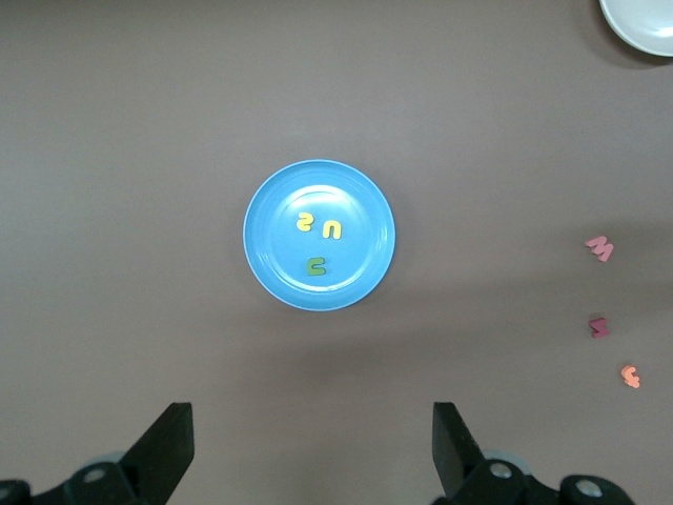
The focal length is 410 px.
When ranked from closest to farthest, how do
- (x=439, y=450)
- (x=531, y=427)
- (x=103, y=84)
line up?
(x=439, y=450) → (x=103, y=84) → (x=531, y=427)

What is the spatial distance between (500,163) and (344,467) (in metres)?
0.482

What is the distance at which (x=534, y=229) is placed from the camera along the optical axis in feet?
1.794

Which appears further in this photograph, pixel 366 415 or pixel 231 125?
pixel 366 415

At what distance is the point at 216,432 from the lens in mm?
592

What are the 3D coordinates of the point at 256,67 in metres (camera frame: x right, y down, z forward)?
(-0.109, -0.247, 0.530)

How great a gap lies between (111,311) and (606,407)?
716 mm

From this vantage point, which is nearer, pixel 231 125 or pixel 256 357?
pixel 231 125

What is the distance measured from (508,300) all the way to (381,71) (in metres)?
0.351

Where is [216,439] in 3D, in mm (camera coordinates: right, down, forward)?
(-181, 266, 593)

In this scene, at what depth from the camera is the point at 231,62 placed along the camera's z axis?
0.530m

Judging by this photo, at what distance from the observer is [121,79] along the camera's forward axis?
1.756ft

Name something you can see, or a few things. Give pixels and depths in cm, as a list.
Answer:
- blue plate (273, 269): 54.9 cm

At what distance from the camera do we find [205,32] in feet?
1.725

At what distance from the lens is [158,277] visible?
566mm

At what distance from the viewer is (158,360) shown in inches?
22.87

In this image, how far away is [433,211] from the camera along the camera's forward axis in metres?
0.547

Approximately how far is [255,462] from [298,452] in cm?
6.6
